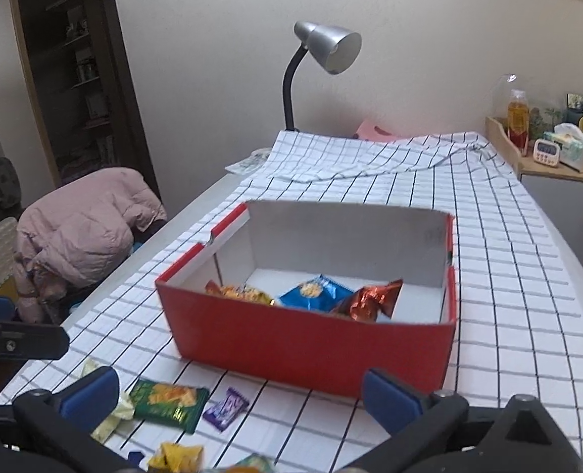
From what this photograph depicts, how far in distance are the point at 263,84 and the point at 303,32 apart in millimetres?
340

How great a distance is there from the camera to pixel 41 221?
41.06 inches

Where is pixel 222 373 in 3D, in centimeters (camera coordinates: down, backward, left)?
(14.5, -37.4, 7.2)

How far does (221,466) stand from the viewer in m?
0.273

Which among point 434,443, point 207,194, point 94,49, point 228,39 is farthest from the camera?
point 94,49

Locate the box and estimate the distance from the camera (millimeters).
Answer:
[301, 348], 316 millimeters

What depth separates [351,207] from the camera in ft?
1.554

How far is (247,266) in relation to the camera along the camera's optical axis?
0.533 m

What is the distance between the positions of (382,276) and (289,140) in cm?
69.5

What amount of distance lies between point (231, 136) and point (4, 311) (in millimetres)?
1206

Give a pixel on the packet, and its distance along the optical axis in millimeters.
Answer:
(169,402), 327 millimeters

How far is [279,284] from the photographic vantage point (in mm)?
517

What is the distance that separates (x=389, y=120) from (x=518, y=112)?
1.440 ft

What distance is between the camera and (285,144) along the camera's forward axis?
1.085m

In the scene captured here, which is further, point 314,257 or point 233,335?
point 314,257

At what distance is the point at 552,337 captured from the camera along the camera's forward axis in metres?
0.358

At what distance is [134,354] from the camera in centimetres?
41.1

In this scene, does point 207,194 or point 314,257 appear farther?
point 207,194

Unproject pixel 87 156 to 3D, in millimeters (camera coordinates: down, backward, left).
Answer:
(-874, -3369, 2035)

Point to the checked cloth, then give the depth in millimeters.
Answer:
(503, 262), 510 millimeters
